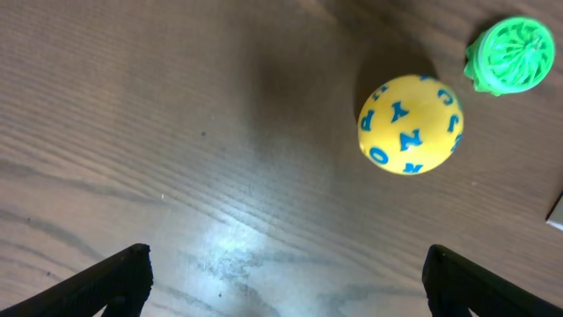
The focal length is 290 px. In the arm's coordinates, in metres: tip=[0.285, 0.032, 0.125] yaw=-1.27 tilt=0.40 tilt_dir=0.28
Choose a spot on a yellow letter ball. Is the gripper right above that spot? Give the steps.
Yellow letter ball: at (410, 124)
Where the gripper would land: (280, 190)
Error right in the picture ≈ 0.075 m
Error up in the picture ≈ 0.050 m
Picture right, in the arm's axes = (cos(yaw), sin(yaw)) = (cos(-1.27), sin(-1.27)) = (0.296, -0.955)
Picture up, in the arm's axes = (-sin(yaw), cos(yaw)) = (0.955, 0.296)
Move = error right * picture right + error up * picture up = 0.075 * (0.296, -0.955) + 0.050 * (0.955, 0.296) = (0.070, -0.057) m
Goal = tip + move = (0.285, 0.032) + (0.070, -0.057) = (0.355, -0.025) m
Length of the move = sqrt(0.070^2 + (-0.057)^2) = 0.090 m
Lined up (within 0.02 m)? 0.090 >= 0.02, so no
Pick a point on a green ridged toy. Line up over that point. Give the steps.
Green ridged toy: at (510, 55)
Where the gripper would land: (280, 190)
Error right in the picture ≈ 0.162 m
Error up in the picture ≈ 0.103 m
Picture right, in the arm's axes = (cos(yaw), sin(yaw)) = (cos(-1.27), sin(-1.27)) = (0.296, -0.955)
Picture up, in the arm's axes = (-sin(yaw), cos(yaw)) = (0.955, 0.296)
Move = error right * picture right + error up * picture up = 0.162 * (0.296, -0.955) + 0.103 * (0.955, 0.296) = (0.146, -0.124) m
Goal = tip + move = (0.285, 0.032) + (0.146, -0.124) = (0.431, -0.092) m
Length of the move = sqrt(0.146^2 + (-0.124)^2) = 0.192 m
Lined up to begin with (within 0.02 m)? 0.192 >= 0.02, so no
